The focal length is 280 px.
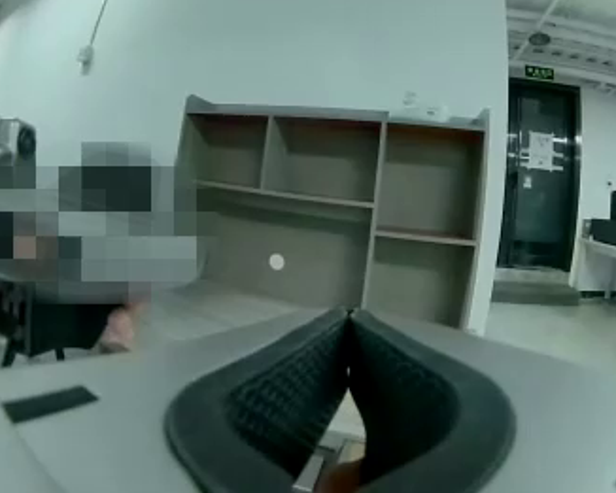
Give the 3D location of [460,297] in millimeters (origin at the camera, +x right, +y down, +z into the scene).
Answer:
(395, 151, 702)

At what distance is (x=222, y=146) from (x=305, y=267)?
1.599 ft

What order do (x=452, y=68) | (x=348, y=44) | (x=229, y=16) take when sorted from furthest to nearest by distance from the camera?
1. (x=229, y=16)
2. (x=348, y=44)
3. (x=452, y=68)

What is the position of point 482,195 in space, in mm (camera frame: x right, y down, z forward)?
(406, -105, 578)

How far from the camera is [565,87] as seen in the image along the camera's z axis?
223.3 cm

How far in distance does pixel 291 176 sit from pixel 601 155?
147.50 inches

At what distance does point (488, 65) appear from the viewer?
1.945ft

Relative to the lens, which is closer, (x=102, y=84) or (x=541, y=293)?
(x=102, y=84)

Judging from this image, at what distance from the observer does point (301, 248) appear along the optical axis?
888mm

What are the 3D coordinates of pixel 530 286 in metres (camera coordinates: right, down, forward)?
(2.450, 0.578, 2.692)

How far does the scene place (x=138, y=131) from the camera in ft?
3.430

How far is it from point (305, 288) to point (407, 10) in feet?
3.045

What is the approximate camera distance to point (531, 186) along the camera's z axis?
2695 mm

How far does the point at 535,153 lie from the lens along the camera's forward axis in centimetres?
259.3

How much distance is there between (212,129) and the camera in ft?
3.012

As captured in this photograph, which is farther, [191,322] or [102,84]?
[102,84]

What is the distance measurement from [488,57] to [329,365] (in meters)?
0.900

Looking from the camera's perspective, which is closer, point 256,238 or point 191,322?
point 191,322

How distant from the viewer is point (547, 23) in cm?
137.3

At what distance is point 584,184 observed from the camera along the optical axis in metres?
2.313

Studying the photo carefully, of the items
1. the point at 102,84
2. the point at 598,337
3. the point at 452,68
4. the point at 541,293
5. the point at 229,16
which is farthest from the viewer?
the point at 541,293

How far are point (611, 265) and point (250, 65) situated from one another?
13.516 ft

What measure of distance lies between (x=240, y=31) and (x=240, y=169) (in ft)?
1.651
